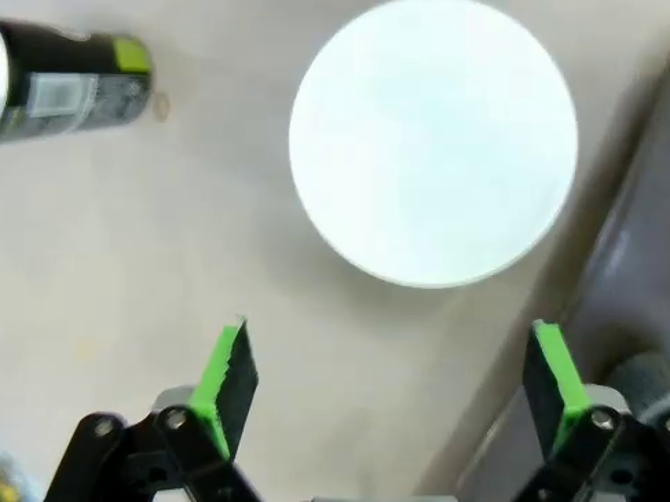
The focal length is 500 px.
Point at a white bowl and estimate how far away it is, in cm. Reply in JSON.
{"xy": [434, 139], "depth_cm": 19.4}
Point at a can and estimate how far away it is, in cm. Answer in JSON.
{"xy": [17, 80], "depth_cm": 14.5}
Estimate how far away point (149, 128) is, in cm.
25.6
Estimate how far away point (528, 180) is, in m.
0.193
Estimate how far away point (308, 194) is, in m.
0.201
